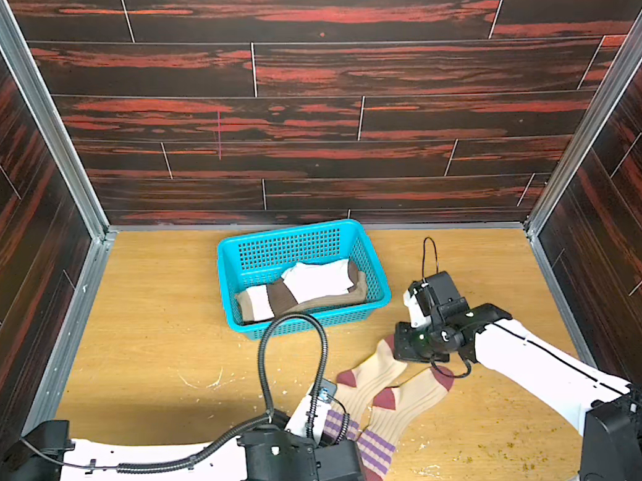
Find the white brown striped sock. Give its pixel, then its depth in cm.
(311, 280), 105.1 cm
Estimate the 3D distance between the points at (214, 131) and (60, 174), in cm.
38.9
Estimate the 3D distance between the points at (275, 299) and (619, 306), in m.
0.71
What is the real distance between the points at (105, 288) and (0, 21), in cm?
57.4
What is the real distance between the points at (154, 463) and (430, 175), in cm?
91.4
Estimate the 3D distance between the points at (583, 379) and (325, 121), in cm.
71.6
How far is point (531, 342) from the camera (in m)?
0.57
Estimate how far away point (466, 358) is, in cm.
64.3
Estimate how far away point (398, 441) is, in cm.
86.4
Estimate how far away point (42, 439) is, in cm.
43.4
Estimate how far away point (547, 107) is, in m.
0.98
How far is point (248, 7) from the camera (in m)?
0.81
